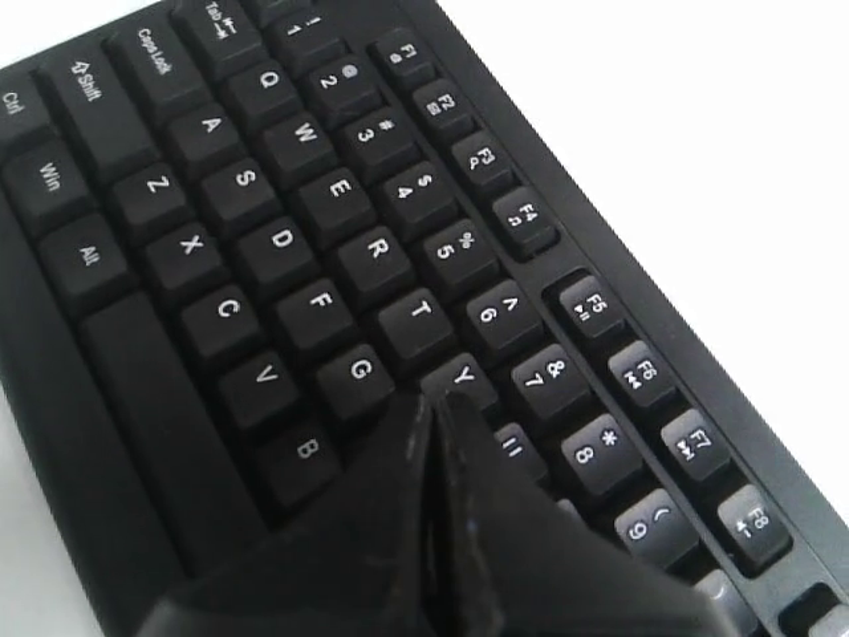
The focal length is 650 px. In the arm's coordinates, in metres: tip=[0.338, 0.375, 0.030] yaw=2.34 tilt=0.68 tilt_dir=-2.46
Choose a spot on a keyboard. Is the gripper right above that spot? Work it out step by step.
Keyboard: pixel (273, 246)
Spot straight below the gripper: (421, 481)
Offset right in the image ≈ -0.036 m
Offset up in the image ≈ 0.054 m
Image right, in the arm's axes = (cos(yaw), sin(yaw)) = (cos(2.34), sin(2.34)) = (-0.696, 0.718)
Image up, in the arm's axes = (-sin(yaw), cos(yaw)) = (-0.718, -0.696)
Move = offset right × image right + offset up × image up = -0.036 × (-0.696, 0.718) + 0.054 × (-0.718, -0.696) = (-0.014, -0.063) m
New position = tip + move = (0.338, 0.375) + (-0.014, -0.063) = (0.324, 0.312) m
Distance to move = √((-0.014)² + (-0.063)²) = 0.065 m
Lined up (within 0.02 m)? 0.065 ≥ 0.02, so no
